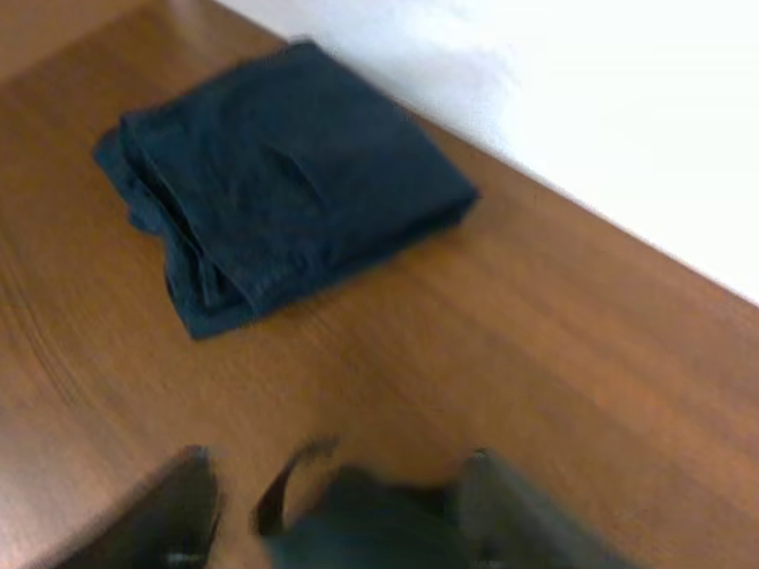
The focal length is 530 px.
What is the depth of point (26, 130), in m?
0.59
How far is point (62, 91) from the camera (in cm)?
61.9
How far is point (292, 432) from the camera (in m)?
0.37
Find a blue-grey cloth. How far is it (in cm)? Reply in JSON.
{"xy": [284, 177], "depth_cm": 45.8}
